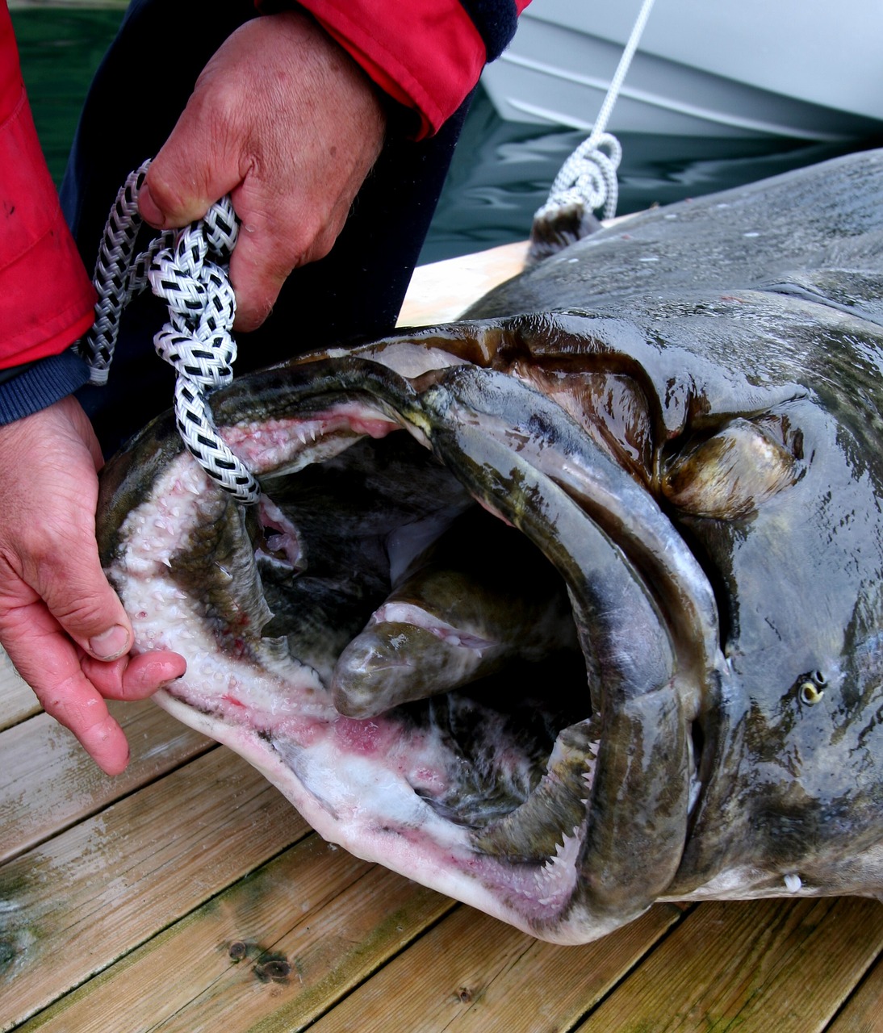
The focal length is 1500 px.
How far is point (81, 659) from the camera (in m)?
0.714
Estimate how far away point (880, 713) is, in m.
0.598
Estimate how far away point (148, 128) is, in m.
0.907
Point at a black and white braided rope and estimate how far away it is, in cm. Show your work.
Pixel: (186, 325)
Opposite edges: (133, 173), (239, 499)
Size in pixels = sqrt((239 - 133)^2 + (499 - 173)^2) = 343 px
Physical size ≈ 15.0 cm
Depth = focal length * physical size / size in pixels = 1500 * 15.0 / 343 = 65.6 cm
